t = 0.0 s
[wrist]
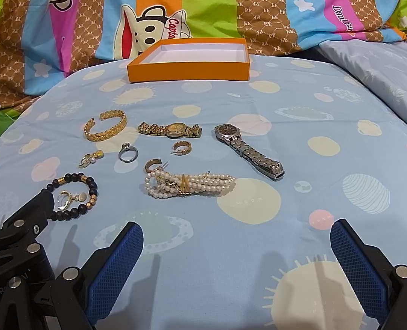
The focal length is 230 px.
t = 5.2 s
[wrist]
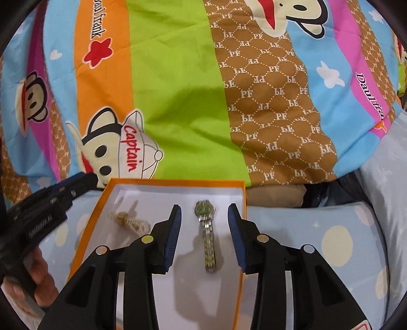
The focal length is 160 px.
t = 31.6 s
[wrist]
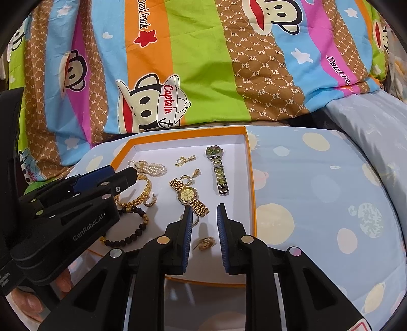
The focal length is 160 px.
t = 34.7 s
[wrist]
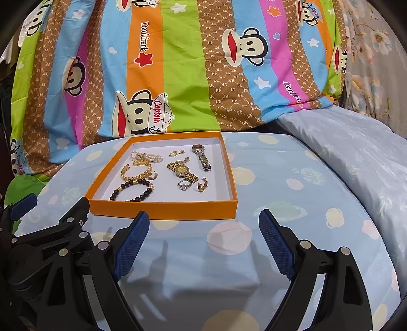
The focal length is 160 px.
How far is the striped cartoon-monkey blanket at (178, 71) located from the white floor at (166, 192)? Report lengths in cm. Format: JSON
{"value_cm": 43.8}
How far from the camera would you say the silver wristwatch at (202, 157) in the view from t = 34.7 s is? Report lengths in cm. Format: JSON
{"value_cm": 29.1}
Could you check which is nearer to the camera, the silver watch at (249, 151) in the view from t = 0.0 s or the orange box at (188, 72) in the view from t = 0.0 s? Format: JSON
{"value": "silver watch"}
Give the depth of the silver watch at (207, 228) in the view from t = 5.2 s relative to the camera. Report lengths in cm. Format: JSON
{"value_cm": 17.2}
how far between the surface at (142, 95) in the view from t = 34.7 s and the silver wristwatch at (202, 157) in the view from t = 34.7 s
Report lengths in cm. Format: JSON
{"value_cm": 34.4}
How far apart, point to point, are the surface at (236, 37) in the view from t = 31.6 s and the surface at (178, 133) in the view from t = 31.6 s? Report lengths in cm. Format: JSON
{"value_cm": 32.0}
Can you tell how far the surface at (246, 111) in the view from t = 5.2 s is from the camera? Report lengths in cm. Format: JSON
{"value_cm": 21.8}
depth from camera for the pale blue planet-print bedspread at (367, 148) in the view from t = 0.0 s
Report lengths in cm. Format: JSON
{"value_cm": 20.9}
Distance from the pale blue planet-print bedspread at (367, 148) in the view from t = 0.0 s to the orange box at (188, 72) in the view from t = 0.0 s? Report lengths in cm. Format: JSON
{"value_cm": 28.6}
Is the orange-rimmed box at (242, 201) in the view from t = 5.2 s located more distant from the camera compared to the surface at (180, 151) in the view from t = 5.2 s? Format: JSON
{"value": false}
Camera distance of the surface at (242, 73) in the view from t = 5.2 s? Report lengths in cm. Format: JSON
{"value_cm": 19.0}
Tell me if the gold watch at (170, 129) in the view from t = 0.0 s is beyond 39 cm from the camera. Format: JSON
{"value": false}
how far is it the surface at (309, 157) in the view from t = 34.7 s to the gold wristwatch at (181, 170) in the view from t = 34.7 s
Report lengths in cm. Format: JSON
{"value_cm": 26.8}
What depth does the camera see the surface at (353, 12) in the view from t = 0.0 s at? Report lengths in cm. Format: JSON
{"value_cm": 51.2}
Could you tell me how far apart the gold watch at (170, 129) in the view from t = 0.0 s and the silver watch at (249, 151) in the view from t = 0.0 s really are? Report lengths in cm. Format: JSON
{"value_cm": 8.9}
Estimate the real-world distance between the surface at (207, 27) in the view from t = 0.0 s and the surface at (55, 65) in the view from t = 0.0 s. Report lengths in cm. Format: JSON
{"value_cm": 48.7}
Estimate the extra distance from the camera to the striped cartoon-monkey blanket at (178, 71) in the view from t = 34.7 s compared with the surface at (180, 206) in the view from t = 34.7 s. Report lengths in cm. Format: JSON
{"value_cm": 28.3}
